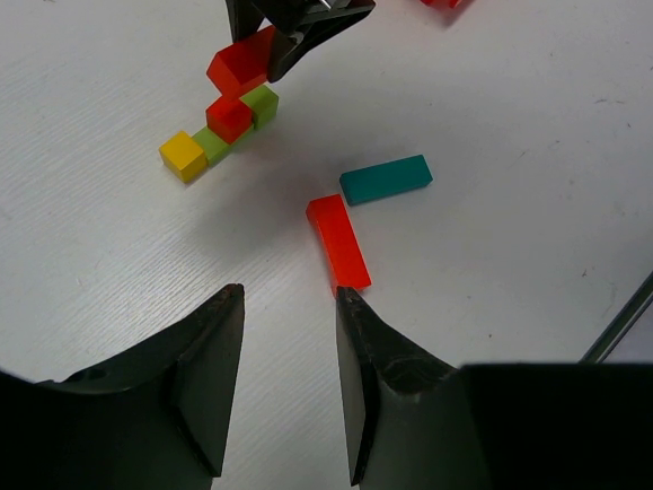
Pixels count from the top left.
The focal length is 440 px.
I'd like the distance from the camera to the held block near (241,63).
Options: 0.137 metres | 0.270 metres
0.270 metres
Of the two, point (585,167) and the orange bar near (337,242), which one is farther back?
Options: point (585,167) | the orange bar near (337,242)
point (585,167)
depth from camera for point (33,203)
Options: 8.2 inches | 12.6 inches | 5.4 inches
12.6 inches
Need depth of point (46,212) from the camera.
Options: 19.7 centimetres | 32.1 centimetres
32.1 centimetres
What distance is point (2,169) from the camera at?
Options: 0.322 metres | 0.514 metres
0.322 metres
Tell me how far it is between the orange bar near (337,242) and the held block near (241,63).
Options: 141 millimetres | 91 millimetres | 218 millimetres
141 millimetres
